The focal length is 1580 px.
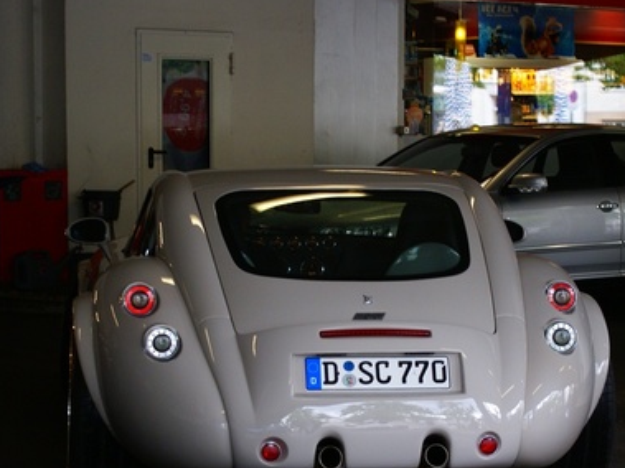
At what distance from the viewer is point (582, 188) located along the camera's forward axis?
39.9ft

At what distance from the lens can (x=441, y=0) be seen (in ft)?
54.4

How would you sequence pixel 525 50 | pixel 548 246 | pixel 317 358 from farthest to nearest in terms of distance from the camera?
pixel 525 50, pixel 548 246, pixel 317 358

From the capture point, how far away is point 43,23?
14.5m

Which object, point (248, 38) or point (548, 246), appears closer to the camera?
point (548, 246)

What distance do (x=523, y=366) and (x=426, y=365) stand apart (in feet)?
1.29

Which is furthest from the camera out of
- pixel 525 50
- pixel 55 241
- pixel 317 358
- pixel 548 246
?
pixel 525 50

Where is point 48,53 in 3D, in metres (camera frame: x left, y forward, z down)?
(2.42, 14.51, -1.66)

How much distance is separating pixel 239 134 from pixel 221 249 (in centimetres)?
927

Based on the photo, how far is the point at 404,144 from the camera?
1635cm

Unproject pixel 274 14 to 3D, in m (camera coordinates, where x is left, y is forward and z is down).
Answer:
(0.37, 15.36, -2.14)

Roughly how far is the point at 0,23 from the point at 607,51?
23.5 feet

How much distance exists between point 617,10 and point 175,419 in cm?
1325

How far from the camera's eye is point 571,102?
58.7ft

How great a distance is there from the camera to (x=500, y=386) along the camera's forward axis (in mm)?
5756

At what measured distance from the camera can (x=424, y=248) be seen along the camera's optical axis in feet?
20.9

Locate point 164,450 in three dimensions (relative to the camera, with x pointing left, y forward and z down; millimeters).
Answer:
(536, 5708, 783)

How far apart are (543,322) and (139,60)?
923 centimetres

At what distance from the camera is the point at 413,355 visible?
573cm

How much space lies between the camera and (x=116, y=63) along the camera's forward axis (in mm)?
14560

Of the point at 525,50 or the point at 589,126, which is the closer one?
the point at 589,126

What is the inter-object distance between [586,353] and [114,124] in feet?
29.9

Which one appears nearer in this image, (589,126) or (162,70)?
(589,126)
